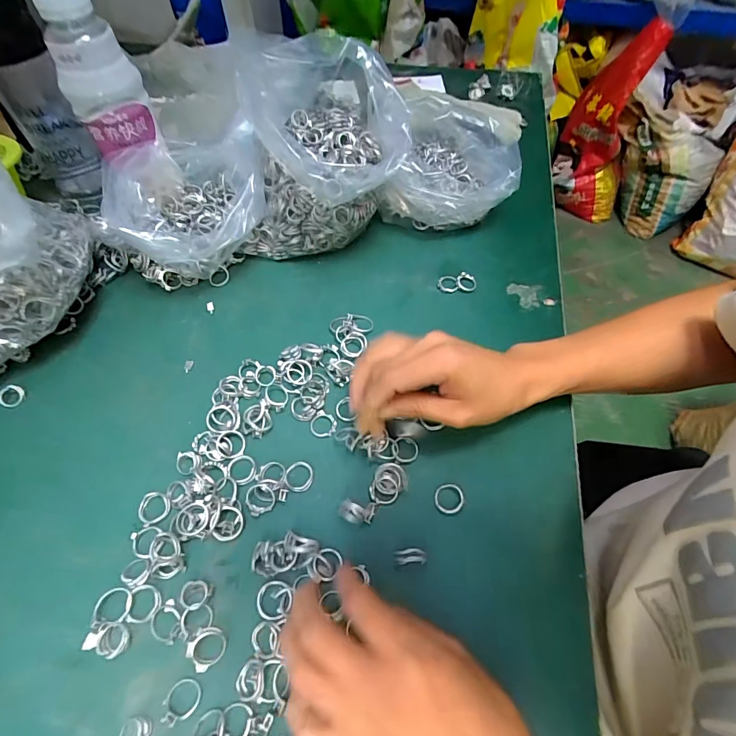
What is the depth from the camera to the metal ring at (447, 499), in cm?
30.0
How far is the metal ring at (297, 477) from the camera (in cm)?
30.9
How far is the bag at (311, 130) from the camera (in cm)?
40.2
